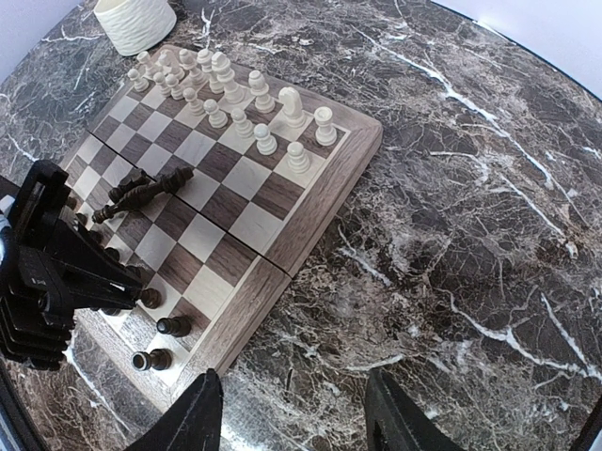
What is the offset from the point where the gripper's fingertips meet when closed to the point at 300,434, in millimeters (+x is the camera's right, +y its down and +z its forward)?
(6, 102, 111)

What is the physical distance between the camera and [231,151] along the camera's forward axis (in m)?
0.261

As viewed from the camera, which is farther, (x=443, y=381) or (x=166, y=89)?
(x=166, y=89)

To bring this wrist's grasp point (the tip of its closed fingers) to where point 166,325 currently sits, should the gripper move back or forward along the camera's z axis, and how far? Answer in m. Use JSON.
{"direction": "forward", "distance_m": 0.102}

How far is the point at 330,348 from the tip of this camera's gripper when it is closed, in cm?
13.8

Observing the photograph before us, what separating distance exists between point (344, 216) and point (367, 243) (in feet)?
0.093

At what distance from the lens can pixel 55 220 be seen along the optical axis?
14.6cm

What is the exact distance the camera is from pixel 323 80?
30.4 centimetres

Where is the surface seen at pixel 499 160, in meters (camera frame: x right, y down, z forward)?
(0.189, -0.060, 0.247)

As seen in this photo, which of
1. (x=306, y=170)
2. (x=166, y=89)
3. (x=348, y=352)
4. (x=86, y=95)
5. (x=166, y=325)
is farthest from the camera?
(x=86, y=95)

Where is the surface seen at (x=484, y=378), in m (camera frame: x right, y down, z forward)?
(0.145, 0.114, 0.195)

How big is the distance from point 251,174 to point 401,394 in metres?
0.204

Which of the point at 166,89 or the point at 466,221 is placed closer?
the point at 466,221

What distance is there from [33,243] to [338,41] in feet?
1.131

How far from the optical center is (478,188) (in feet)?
0.797

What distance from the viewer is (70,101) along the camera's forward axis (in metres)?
0.379

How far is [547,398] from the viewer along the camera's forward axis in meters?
0.176

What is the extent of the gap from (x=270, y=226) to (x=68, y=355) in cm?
24.6

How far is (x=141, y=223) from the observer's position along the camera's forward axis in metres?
0.253

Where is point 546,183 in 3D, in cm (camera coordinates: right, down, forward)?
(23.4, -3.9, 23.2)

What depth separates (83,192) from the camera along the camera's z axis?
0.279 meters

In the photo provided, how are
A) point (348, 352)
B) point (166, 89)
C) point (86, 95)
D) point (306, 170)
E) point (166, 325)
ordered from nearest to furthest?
point (166, 325) < point (348, 352) < point (306, 170) < point (166, 89) < point (86, 95)

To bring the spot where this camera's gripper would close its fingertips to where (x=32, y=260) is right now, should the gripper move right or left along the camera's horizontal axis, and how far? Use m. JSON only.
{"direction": "left", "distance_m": 0.101}

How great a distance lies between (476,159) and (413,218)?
8.6cm

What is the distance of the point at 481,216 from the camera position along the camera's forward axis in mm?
235

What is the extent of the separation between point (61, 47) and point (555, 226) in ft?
2.671

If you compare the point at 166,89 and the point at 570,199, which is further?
the point at 166,89
